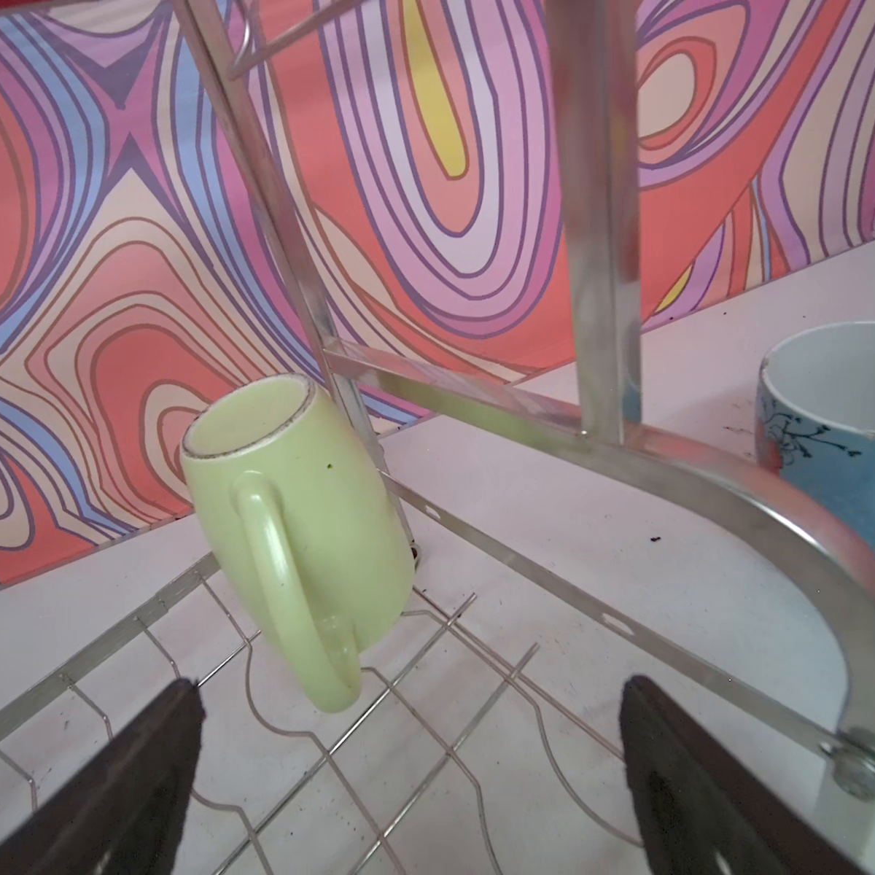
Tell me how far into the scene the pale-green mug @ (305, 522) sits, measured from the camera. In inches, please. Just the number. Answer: 7.2
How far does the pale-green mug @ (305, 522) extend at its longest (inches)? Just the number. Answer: 4.6
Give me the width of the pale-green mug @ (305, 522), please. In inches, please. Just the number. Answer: 2.8
